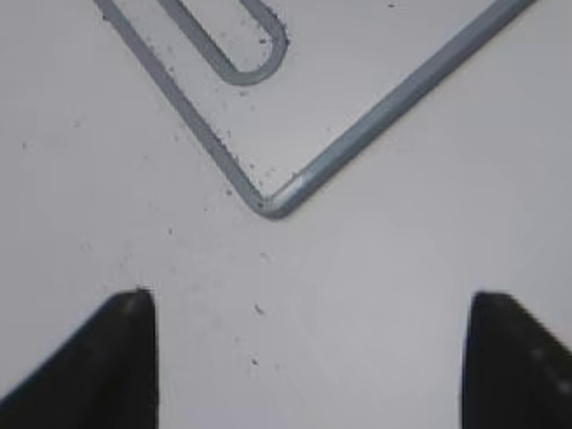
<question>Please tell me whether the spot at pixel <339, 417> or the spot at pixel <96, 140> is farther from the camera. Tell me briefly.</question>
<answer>The spot at pixel <96, 140>, by depth.</answer>
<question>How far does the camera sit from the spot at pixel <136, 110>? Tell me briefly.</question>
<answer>Estimated at 441 millimeters.</answer>
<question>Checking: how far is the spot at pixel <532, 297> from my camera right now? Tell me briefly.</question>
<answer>Roughly 359 millimeters from the viewpoint.</answer>
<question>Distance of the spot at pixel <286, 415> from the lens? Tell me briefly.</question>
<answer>Depth: 381 millimeters.</answer>
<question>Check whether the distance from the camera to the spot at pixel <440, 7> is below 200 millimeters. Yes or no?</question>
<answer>no</answer>
